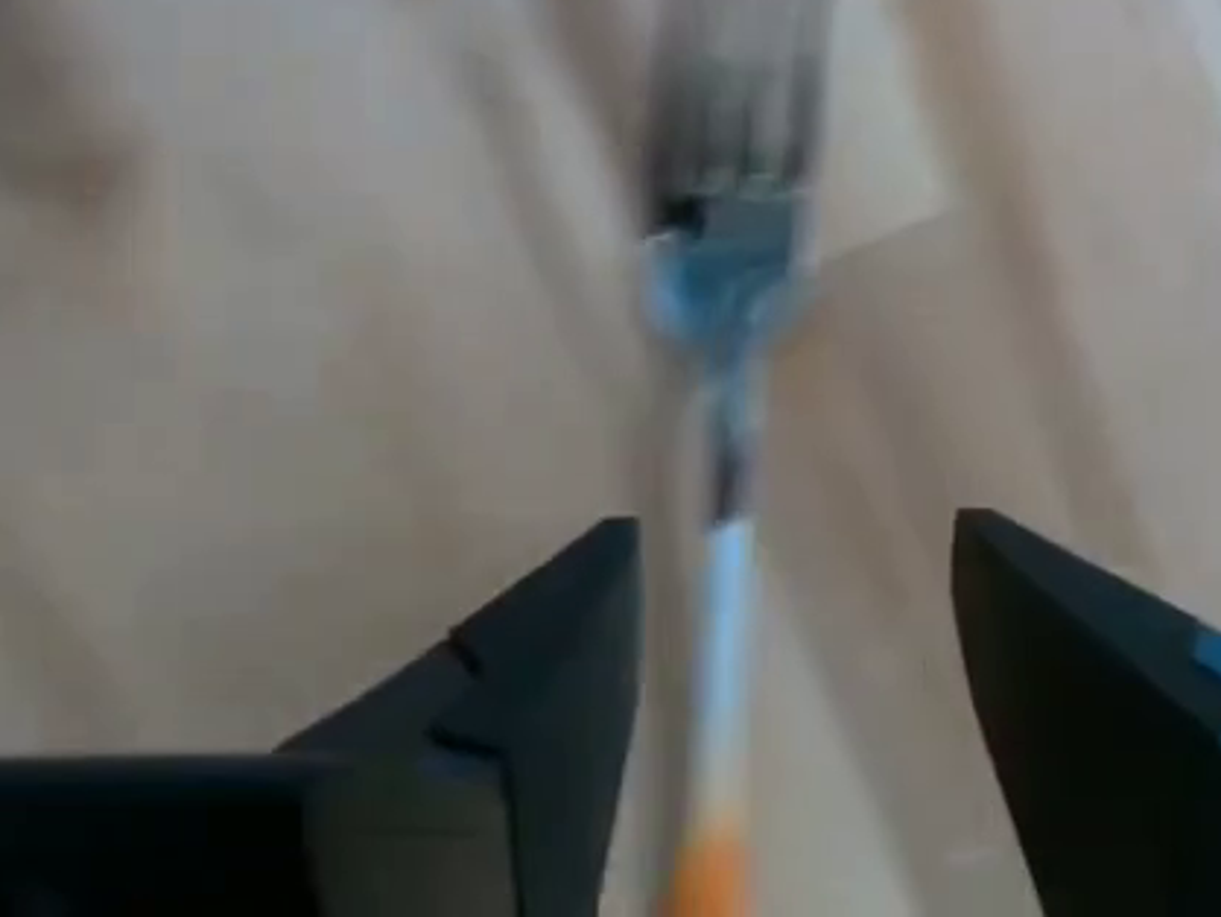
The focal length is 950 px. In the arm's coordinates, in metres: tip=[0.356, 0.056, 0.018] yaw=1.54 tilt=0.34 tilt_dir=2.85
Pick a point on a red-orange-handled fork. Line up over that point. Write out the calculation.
Red-orange-handled fork: at (722, 305)
Where the gripper would land: (765, 514)
Gap right in the picture ≈ -0.006 m
Gap up in the picture ≈ 0.030 m
Picture right, in the arm's axes = (cos(yaw), sin(yaw)) = (cos(1.54), sin(1.54)) = (0.031, 1.000)
Picture up, in the arm's axes = (-sin(yaw), cos(yaw)) = (-1.000, 0.031)
Move = gap right · picture right + gap up · picture up = -0.006 · (0.031, 1.000) + 0.030 · (-1.000, 0.031) = (-0.030, -0.005) m
Target = tip + move = (0.356, 0.056) + (-0.030, -0.005) = (0.326, 0.051) m
Distance to move = √((-0.030)² + (-0.005)²) = 0.030 m
Lined up already (within 0.02 m)? 0.030 ≥ 0.02, so no
